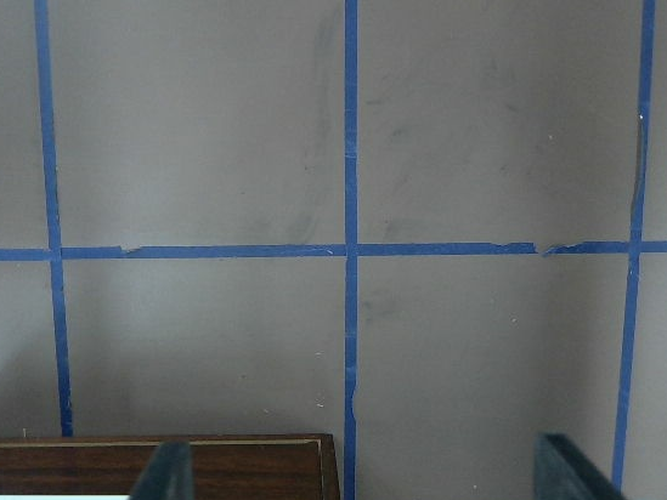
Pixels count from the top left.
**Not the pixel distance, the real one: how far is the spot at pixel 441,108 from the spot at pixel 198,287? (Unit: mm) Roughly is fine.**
247 millimetres

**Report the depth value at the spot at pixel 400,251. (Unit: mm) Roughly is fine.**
469 millimetres

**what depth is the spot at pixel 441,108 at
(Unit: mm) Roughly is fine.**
453 millimetres

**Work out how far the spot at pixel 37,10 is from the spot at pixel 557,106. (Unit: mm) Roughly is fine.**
420 millimetres

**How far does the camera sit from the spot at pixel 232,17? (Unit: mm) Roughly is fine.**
436 millimetres

